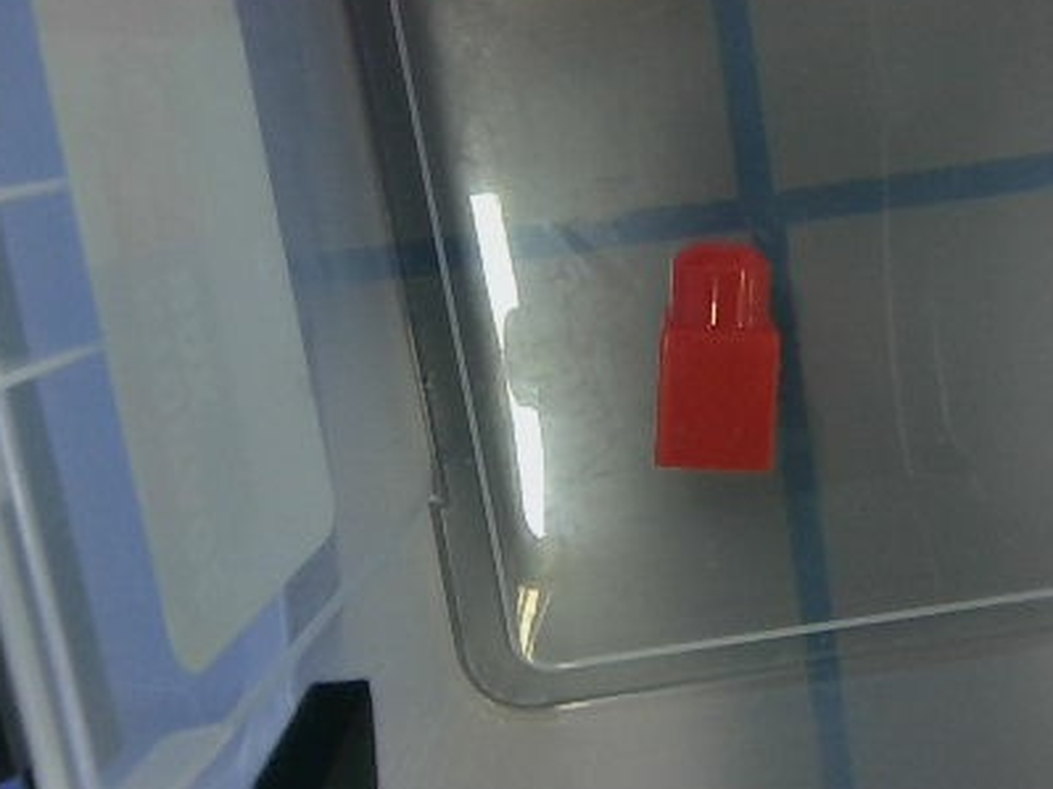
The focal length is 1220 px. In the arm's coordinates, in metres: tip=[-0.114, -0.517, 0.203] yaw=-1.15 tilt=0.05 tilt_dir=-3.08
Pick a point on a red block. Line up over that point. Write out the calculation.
Red block: at (719, 389)
Spot straight below the gripper: (704, 389)
Error right in the picture ≈ 0.004 m
Error up in the picture ≈ 0.000 m
Picture right, in the arm's axes = (cos(yaw), sin(yaw)) = (cos(-1.15), sin(-1.15)) = (0.408, -0.913)
Picture up, in the arm's axes = (-sin(yaw), cos(yaw)) = (0.913, 0.408)
Move = error right × picture right + error up × picture up = 0.004 × (0.408, -0.913) + 0.000 × (0.913, 0.408) = (0.002, -0.004) m
Target = tip + move = (-0.114, -0.517) + (0.002, -0.004) = (-0.112, -0.521) m
Distance to move = √(0.002² + (-0.004)²) = 0.004 m
Lined up to begin with (within 0.02 m)? 0.004 < 0.02, so yes
